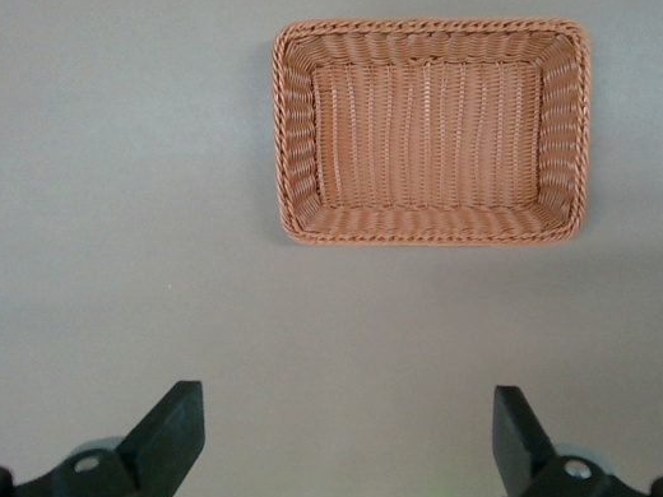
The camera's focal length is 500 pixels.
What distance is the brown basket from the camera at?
approx. 60.7 centimetres
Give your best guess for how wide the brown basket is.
approx. 24.5 centimetres
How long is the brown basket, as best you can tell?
approx. 34.4 centimetres
